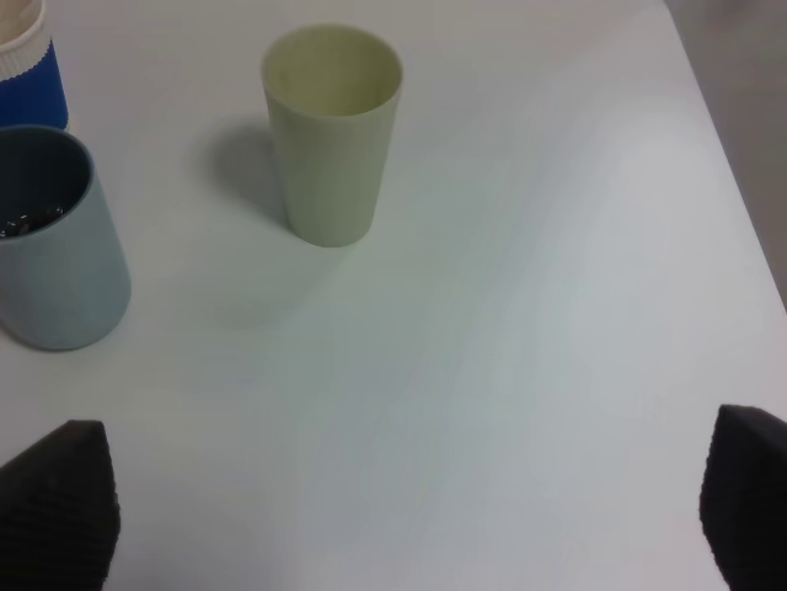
If a scanner moves across this frame right to left, which of the pale green cup at [333, 129] or the teal cup at [55, 241] gets scanned earlier?
the pale green cup
Scanning the image like a line of Arabic text, which would you come to first, the blue-and-white cup at [25, 69] or the pale green cup at [333, 129]?
the pale green cup
Suppose someone pokes the blue-and-white cup at [25, 69] so it slides right in the picture; does it go toward the centre or away from the centre of the frame?
toward the centre
